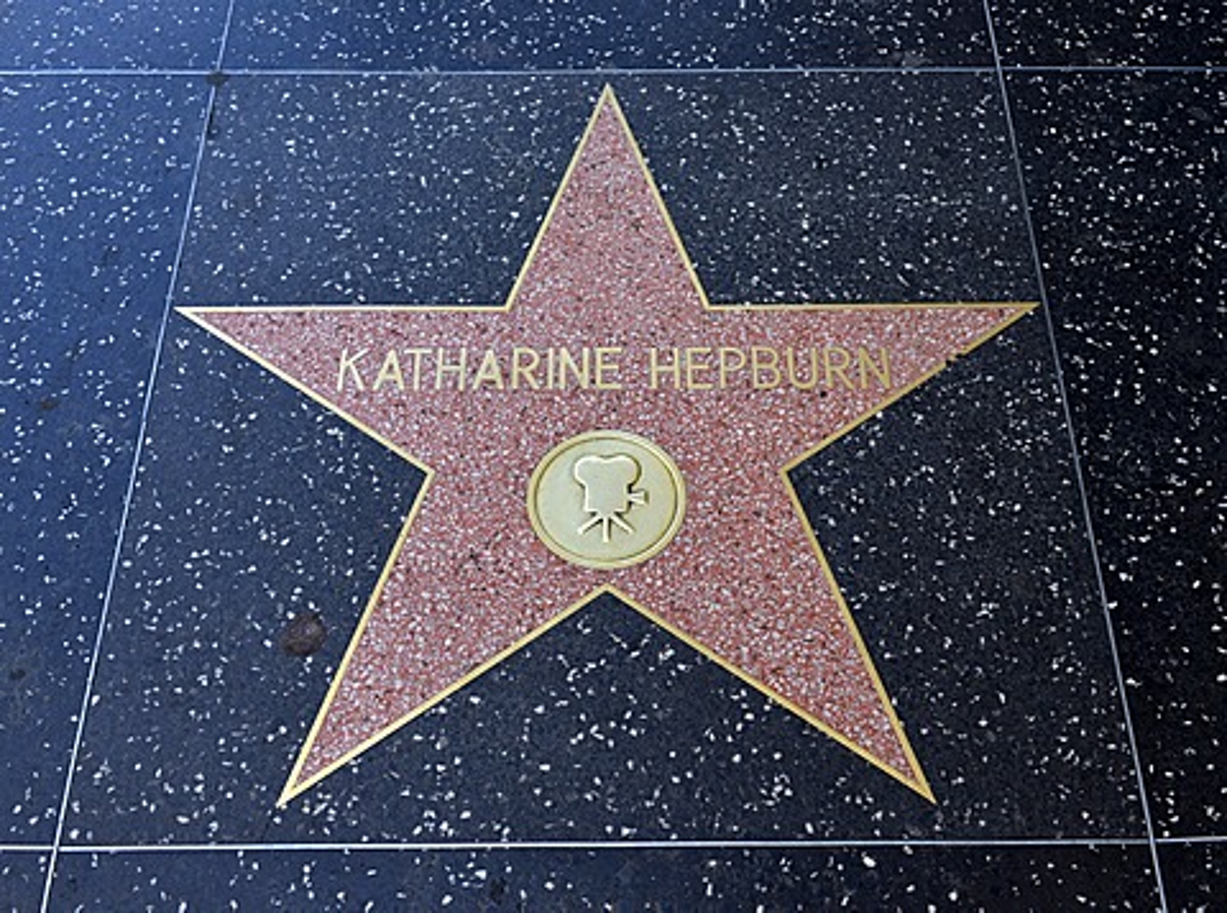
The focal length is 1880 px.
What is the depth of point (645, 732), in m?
1.766
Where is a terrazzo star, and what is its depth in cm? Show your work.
Position in the image: (609, 466)
Edge pixels: (187, 313), (1031, 305)
Size in the image = √((1031 − 187)² + (313 − 305)²) = 844 px
Physical size ≈ 84.4 cm
Depth = focal length × physical size / size in the image = 1880 × 84.4 / 844 = 188.0 cm
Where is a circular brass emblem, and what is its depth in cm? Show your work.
Position in the image: (607, 499)
Edge pixels: (530, 502), (683, 497)
Size in the image = √((683 − 530)² + (502 − 497)²) = 153 px
Physical size ≈ 15.2 cm
Depth = focal length × physical size / size in the image = 1880 × 15.2 / 153 = 186.8 cm
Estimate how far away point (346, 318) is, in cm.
197.2
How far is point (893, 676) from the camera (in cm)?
179.0
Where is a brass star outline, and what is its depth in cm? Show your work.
Position in the image: (297, 372)
Edge pixels: (182, 310), (1018, 318)
Size in the image = √((1018 − 182)² + (318 − 310)²) = 836 px
Physical size ≈ 87.5 cm
Depth = focal length × physical size / size in the image = 1880 × 87.5 / 836 = 196.8 cm
